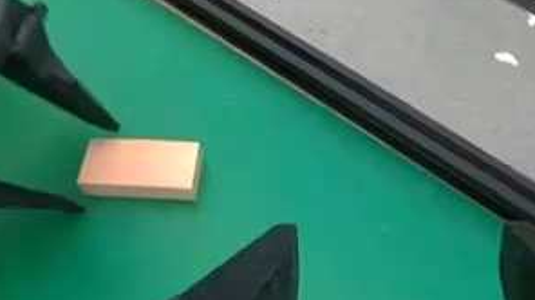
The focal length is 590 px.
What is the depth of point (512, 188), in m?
0.320
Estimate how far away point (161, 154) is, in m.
0.319
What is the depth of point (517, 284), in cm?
9.6
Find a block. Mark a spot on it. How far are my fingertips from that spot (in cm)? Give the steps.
Where the fingertips would meet: pixel (399, 246), depth ~ 10.9 cm
Block: pixel (140, 168), depth ~ 31.4 cm
Forward = object depth - fingertip depth = 31.4 - 10.9 = 20.5 cm
Right of the fingertips ~ -11.9 cm
Down from the fingertips ~ -0.6 cm
Distance = sqrt(forward**2 + right**2 + down**2) = sqrt(20.5**2 + (-11.9)**2 + (-0.6)**2) = 23.7 cm
